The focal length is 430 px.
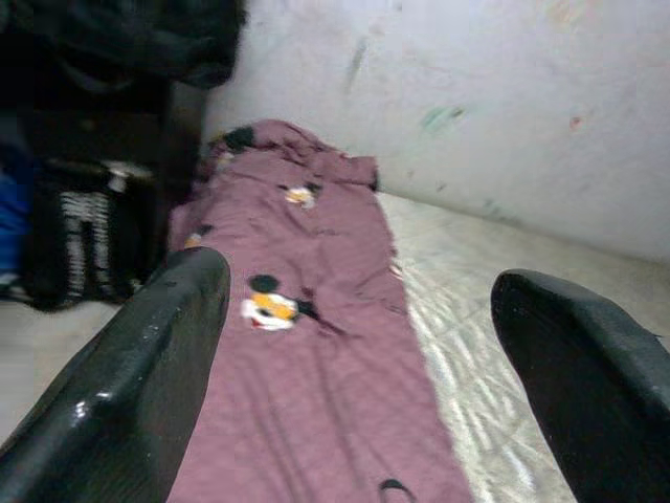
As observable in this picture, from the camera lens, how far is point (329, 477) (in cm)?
47.4

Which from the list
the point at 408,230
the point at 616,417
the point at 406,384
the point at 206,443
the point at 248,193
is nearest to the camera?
the point at 616,417

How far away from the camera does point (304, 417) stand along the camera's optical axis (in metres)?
0.535

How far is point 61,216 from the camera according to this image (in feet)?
3.296

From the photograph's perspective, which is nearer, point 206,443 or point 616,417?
point 616,417

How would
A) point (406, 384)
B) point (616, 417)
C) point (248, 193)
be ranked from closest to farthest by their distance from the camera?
point (616, 417), point (406, 384), point (248, 193)

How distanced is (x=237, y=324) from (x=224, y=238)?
245mm

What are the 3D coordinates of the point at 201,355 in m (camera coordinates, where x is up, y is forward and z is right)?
(-0.021, 0.084, -0.027)

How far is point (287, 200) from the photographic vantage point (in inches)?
40.59

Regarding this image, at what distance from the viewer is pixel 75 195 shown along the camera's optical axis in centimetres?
99.9

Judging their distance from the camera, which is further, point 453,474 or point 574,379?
point 453,474

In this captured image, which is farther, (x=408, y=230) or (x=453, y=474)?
(x=408, y=230)

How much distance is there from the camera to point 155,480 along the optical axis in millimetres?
67

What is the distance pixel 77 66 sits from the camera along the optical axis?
2.717ft

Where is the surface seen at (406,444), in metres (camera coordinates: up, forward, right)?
(-0.243, 0.531, 0.085)

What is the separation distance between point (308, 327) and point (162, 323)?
0.627 metres

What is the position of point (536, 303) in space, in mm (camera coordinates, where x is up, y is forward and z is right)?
(-11, 85, 39)

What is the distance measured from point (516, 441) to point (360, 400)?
0.823ft

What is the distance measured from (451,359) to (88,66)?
0.886 metres

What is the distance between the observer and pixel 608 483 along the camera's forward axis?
0.210ft

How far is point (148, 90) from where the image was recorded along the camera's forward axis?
896 mm

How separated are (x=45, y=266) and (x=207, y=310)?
1184mm

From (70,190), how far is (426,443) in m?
0.949
